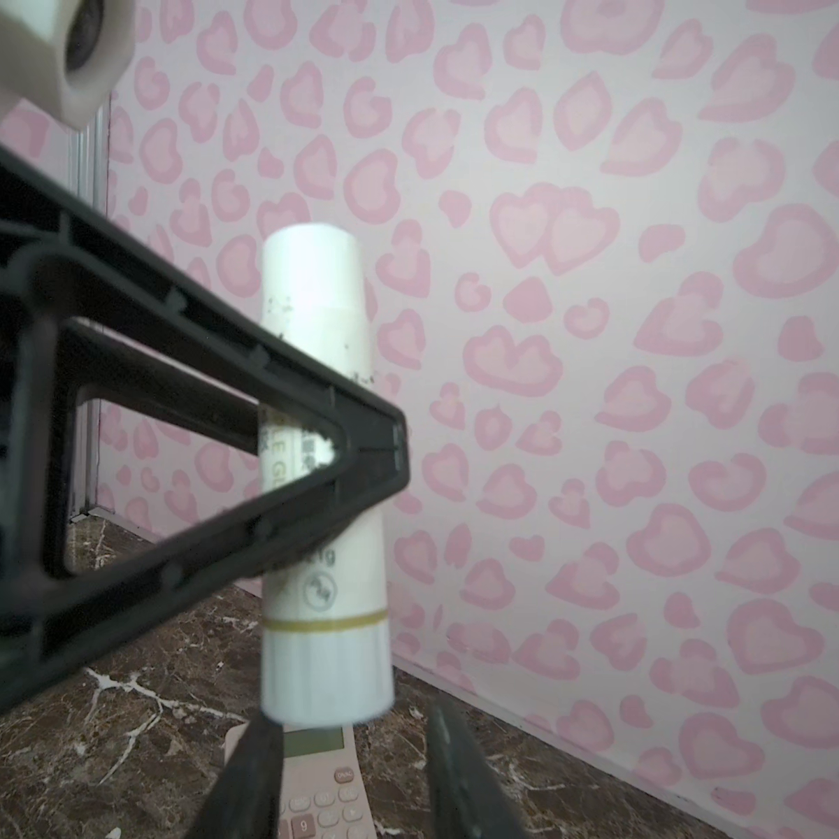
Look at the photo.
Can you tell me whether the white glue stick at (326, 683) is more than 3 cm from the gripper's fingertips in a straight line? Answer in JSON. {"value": false}
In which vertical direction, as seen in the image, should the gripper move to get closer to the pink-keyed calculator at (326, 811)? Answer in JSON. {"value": "down"}
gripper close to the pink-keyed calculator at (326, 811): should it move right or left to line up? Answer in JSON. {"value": "left"}
